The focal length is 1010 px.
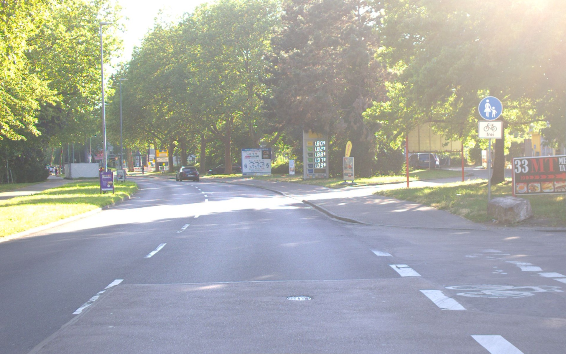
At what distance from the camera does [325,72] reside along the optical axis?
63.0 meters

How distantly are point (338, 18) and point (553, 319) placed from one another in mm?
57053

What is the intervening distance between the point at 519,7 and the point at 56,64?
1641 inches

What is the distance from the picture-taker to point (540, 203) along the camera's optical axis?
89.4ft

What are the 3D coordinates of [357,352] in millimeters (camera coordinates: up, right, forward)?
(-1410, 601, 8003)

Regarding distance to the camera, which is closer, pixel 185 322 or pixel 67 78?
pixel 185 322

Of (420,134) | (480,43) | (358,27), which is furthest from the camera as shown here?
(358,27)

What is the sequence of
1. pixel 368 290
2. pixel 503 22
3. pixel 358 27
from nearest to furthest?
pixel 368 290 < pixel 503 22 < pixel 358 27

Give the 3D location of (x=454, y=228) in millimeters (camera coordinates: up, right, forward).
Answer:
(-1266, 3999, 23260)

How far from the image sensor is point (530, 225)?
22939 mm

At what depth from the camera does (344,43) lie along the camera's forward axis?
6326 centimetres

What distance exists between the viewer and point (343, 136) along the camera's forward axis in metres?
71.9

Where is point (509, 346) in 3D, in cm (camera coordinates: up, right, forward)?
(-141, 188, 832)

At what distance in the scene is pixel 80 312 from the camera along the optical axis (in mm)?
10610

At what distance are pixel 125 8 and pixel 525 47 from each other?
47.9 meters

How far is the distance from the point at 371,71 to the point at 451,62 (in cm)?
3168

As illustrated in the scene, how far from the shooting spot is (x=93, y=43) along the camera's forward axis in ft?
231

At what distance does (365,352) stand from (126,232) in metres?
15.8

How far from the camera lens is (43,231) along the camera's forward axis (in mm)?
24802

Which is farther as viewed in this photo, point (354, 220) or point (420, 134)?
point (420, 134)

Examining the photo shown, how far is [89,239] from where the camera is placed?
2155 centimetres

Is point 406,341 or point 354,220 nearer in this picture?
point 406,341

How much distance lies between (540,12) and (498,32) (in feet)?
18.2
